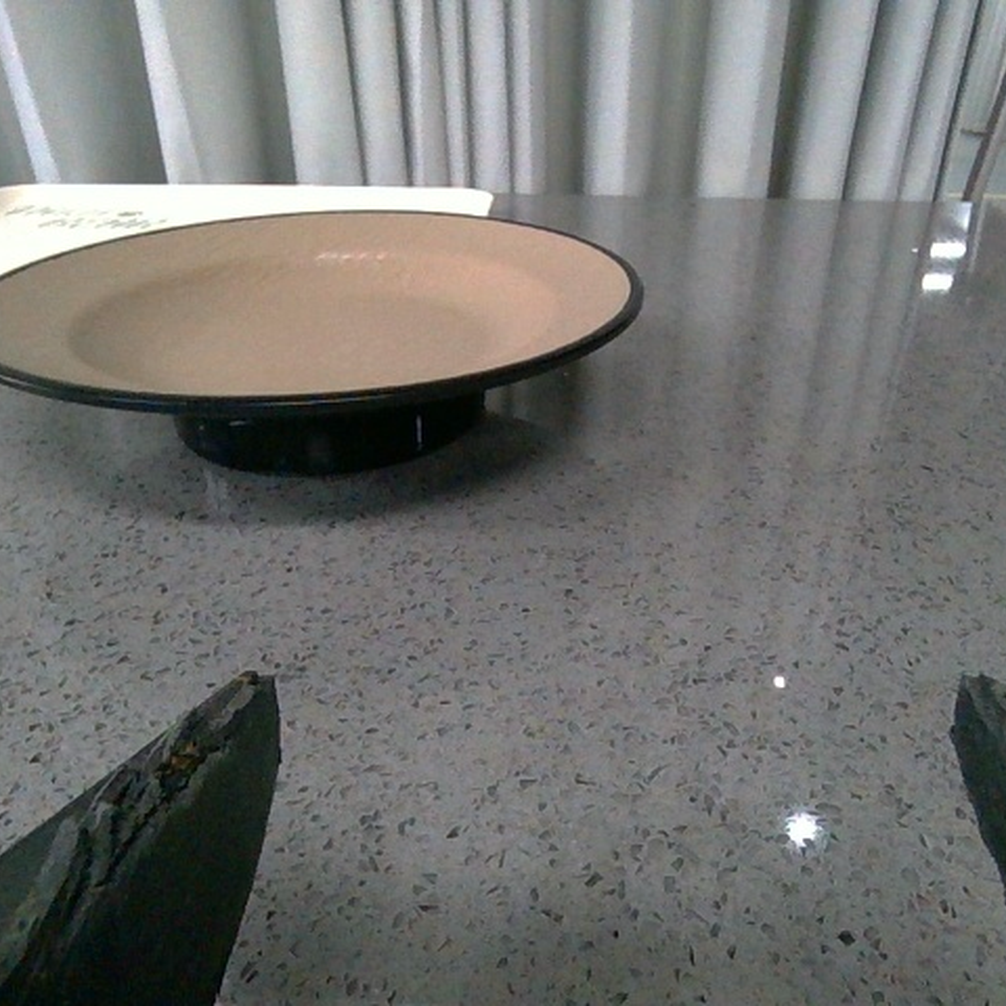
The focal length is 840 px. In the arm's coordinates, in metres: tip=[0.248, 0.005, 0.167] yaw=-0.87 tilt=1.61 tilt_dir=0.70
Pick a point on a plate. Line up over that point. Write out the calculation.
Plate: at (271, 330)
Going straight down, the gripper lands at: (592, 988)
Error right in the image ~ -0.112 m
Error up in the image ~ 0.245 m
Image right, in the arm's axes = (cos(yaw), sin(yaw)) = (cos(-0.87), sin(-0.87)) = (0.645, -0.764)
Image up, in the arm's axes = (-sin(yaw), cos(yaw)) = (0.764, 0.645)
Move = error right * image right + error up * image up = -0.112 * (0.645, -0.764) + 0.245 * (0.764, 0.645) = (0.115, 0.244) m
New position = tip + move = (0.248, 0.005) + (0.115, 0.244) = (0.363, 0.249) m
Distance to move = sqrt(0.115**2 + 0.244**2) = 0.270 m
Already lined up (within 0.02 m)? 0.270 >= 0.02, so no
